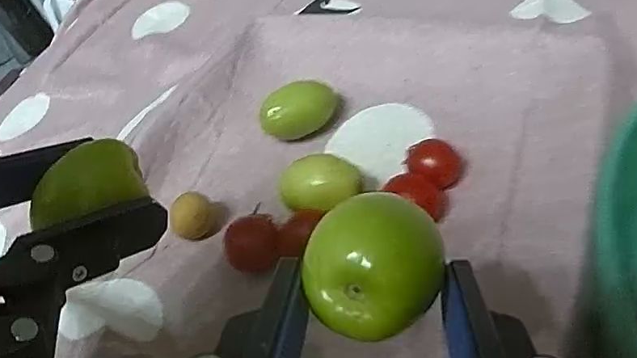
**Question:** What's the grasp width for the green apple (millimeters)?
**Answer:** 35

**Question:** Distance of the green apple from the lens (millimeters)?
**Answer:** 103

